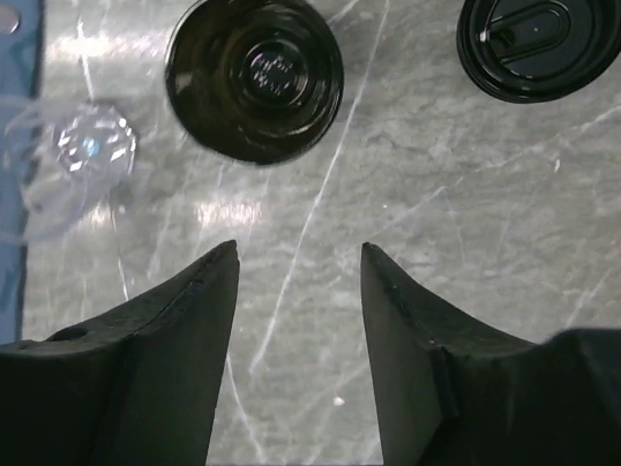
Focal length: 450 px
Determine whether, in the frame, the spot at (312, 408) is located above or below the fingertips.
Below.
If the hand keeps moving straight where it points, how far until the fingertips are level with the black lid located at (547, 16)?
~18.0 cm.
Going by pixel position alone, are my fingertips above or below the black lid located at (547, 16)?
Below.
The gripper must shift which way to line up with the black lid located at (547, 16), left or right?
Right.
